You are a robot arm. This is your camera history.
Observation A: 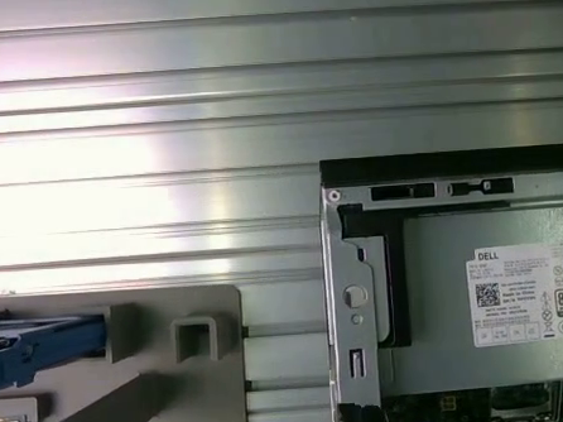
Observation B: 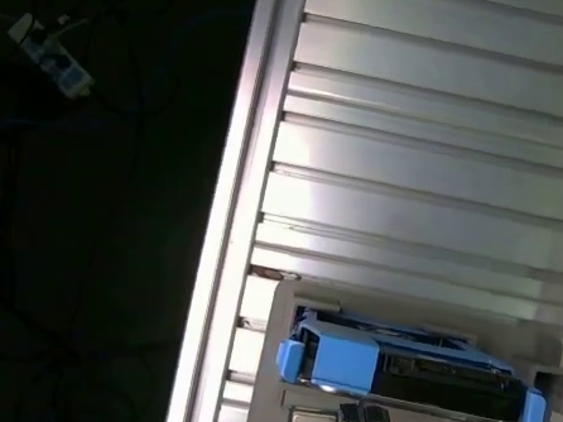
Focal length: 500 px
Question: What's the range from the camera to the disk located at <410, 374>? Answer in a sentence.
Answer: The distance from the camera to the disk located at <410, 374> comes out to 21.1 centimeters.

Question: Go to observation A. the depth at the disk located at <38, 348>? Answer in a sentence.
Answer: Judging by eye, the disk located at <38, 348> is 26.0 centimeters from the camera.

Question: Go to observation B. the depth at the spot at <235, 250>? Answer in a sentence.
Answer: The camera is separated from the spot at <235, 250> by 37.9 centimeters.

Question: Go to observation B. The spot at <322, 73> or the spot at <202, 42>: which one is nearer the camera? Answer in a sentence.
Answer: Looking at the spot at <322, 73> and the spot at <202, 42>, the camera sits closer to the spot at <322, 73>.

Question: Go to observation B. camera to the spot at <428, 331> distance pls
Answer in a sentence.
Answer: Relative to the camera, the spot at <428, 331> sits at a depth of 34.3 centimeters.

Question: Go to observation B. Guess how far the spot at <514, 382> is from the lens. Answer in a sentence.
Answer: The spot at <514, 382> appears at a camera distance of 20.8 centimeters.

